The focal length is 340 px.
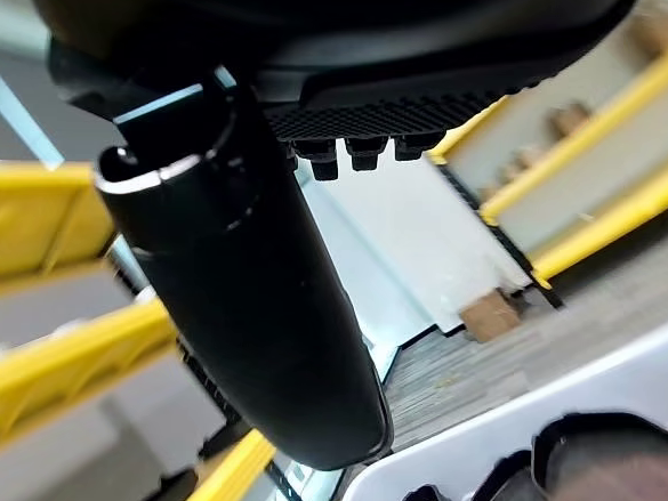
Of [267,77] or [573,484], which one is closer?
[267,77]

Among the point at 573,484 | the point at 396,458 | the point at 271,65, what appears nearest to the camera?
the point at 271,65

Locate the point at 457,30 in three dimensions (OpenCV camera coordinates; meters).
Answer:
(0.016, -0.029, 0.046)

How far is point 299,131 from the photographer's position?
71 mm

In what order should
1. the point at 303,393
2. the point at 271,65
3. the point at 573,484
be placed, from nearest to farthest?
the point at 271,65, the point at 303,393, the point at 573,484

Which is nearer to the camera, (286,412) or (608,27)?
(608,27)

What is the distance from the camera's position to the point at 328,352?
0.226 feet

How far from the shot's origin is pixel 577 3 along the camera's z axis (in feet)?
0.153

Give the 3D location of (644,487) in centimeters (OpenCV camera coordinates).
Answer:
(20.5, 15.7, 22.0)

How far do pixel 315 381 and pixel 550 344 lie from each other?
68.57 inches

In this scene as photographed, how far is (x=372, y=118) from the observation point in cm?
6.5

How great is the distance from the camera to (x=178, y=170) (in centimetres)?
4.8

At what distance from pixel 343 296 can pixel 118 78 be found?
2.03 inches

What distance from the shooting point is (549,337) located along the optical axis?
5.041 ft

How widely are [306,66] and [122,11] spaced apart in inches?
0.91

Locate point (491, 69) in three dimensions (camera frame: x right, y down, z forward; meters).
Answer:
(0.023, -0.027, 0.052)

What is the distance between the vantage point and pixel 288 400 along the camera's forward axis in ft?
0.235

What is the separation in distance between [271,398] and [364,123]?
0.194ft

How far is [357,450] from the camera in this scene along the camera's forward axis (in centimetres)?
8.5

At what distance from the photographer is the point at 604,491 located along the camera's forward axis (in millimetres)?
234

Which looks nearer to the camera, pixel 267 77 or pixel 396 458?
pixel 267 77

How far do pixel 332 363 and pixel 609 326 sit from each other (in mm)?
1625

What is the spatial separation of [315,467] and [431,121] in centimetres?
8.7
